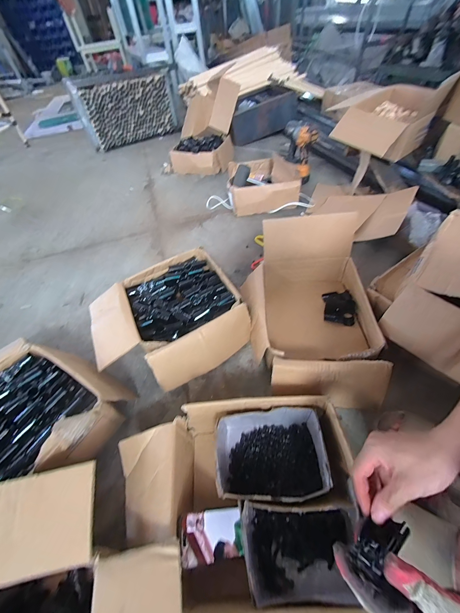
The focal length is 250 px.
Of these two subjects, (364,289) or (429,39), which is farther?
(429,39)

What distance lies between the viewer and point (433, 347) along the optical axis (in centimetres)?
56.0

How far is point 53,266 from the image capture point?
1140mm

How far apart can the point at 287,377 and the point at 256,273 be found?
1.200 ft

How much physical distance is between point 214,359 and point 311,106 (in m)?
2.231

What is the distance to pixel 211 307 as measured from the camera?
0.745 meters

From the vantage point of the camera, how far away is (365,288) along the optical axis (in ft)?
2.282

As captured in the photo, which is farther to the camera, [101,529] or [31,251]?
[31,251]

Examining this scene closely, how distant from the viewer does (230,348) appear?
0.736m

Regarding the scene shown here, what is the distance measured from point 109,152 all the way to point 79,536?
2.508 metres

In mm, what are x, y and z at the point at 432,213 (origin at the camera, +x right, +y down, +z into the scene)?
(682, -313, 853)

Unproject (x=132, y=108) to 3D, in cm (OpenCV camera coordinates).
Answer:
(-80.0, -163.3, 208.7)

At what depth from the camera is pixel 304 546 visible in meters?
0.472

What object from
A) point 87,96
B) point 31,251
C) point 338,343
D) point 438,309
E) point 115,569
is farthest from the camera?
point 87,96

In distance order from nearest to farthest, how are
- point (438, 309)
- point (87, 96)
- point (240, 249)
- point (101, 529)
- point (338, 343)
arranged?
point (101, 529)
point (438, 309)
point (338, 343)
point (240, 249)
point (87, 96)

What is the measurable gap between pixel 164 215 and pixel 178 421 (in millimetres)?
1134

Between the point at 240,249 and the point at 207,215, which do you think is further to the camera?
the point at 207,215

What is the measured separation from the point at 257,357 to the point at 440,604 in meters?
0.523

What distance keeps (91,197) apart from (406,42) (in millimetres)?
2316

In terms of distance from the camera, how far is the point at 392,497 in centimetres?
30.9

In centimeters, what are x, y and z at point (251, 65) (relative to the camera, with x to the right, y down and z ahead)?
(17.6, -197.2, 207.2)

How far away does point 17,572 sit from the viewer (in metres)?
0.385

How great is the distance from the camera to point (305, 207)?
1.208m
